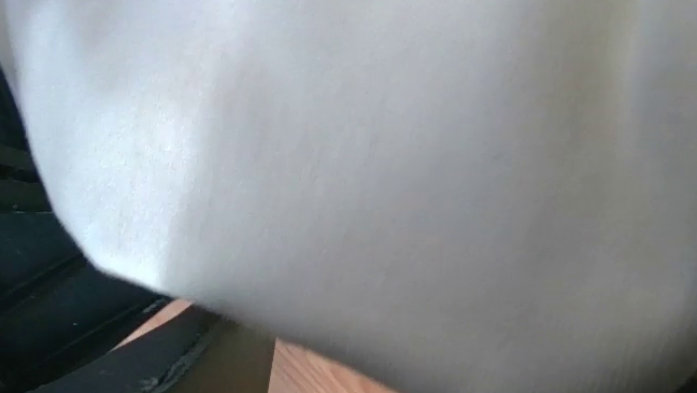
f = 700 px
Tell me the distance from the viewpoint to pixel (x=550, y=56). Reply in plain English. The depth at pixel (x=550, y=56) is 8.6 centimetres.
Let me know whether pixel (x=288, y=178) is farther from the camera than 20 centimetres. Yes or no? no
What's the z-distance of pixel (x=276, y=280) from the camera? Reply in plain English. Along the camera's viewing axis, pixel (x=276, y=280) is 9.3 centimetres out.
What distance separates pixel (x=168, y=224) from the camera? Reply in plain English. Along the camera's viewing axis, pixel (x=168, y=224) is 9.9 centimetres out.
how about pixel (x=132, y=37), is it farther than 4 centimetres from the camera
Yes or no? yes
